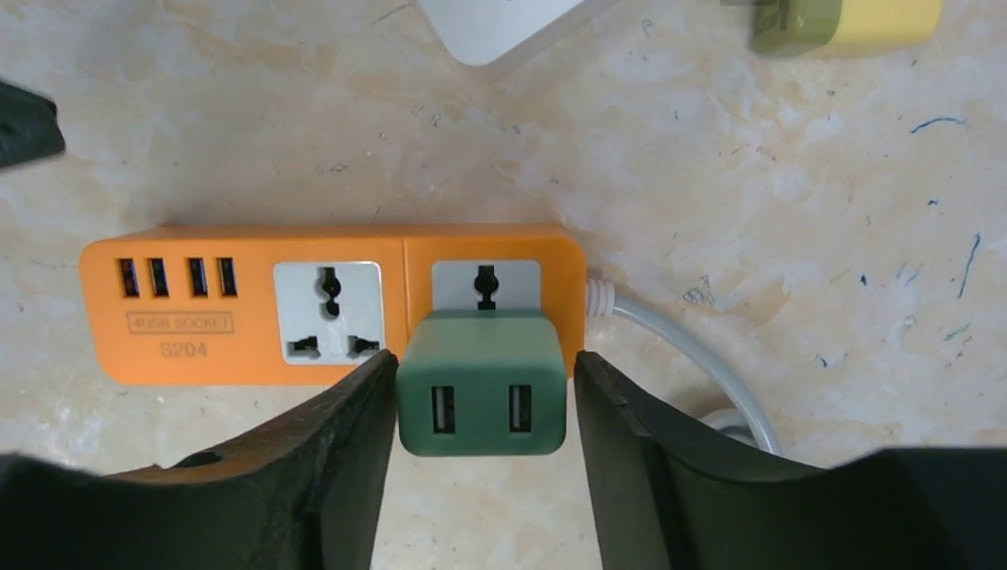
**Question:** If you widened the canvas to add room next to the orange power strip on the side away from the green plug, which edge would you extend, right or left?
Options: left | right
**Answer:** left

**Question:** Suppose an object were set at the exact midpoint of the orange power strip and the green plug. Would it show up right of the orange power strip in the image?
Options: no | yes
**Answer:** yes

